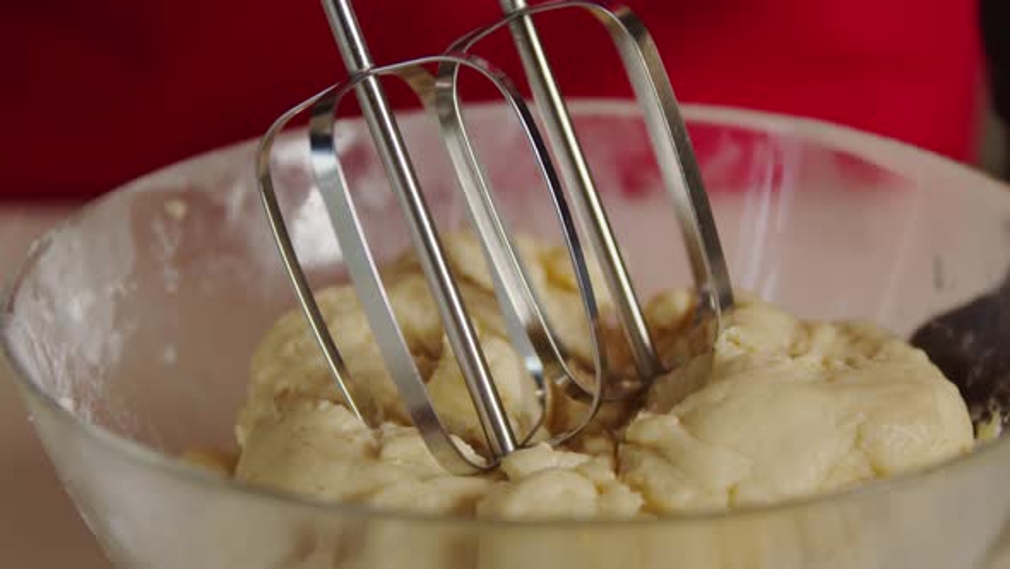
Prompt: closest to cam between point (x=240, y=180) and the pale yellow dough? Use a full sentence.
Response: In the comparison between point (x=240, y=180) and the pale yellow dough, the closer to the camera is the pale yellow dough.

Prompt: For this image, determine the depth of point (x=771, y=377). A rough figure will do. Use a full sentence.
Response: Point (x=771, y=377) appears at a camera distance of 443 mm.

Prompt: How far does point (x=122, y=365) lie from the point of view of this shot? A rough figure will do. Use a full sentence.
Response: Point (x=122, y=365) sits 520 mm from the camera.

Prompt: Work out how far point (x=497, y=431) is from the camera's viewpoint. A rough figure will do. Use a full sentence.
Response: The estimated depth of point (x=497, y=431) from the camera is 446 mm.

